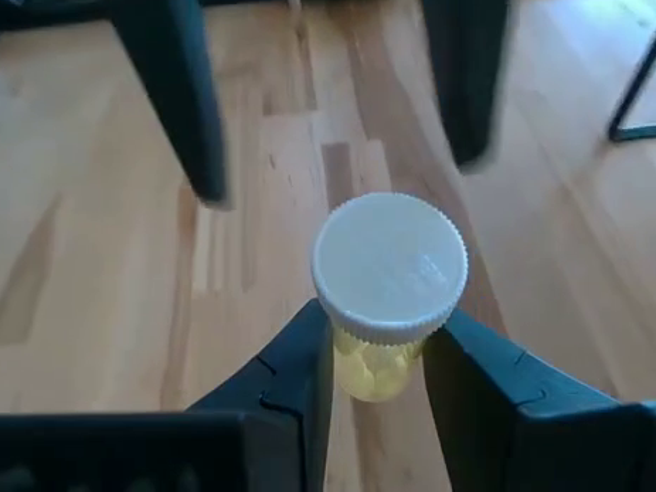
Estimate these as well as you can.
Does the white cap surpass 5.4 centimetres in width?
1: No 2: Yes
-> 1: No
Could you estimate how far the white cap is from the camera?
1: 5 centimetres 2: 7 centimetres
-> 2: 7 centimetres
